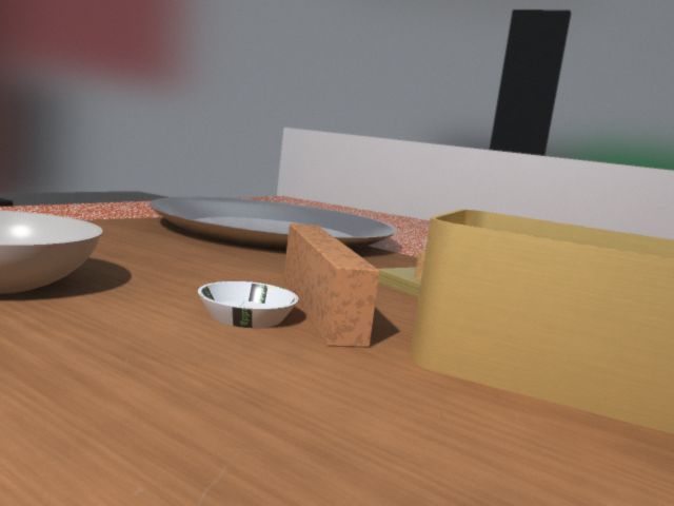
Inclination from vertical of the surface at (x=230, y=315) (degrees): 31 degrees
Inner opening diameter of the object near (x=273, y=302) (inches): 2 inches
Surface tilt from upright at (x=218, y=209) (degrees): 62 degrees
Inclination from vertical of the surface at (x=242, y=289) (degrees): 29 degrees
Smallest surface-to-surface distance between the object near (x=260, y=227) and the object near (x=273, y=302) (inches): 5 inches
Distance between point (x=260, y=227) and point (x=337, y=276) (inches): 13 inches
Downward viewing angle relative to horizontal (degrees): 10 degrees
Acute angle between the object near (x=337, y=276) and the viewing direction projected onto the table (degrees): 16 degrees
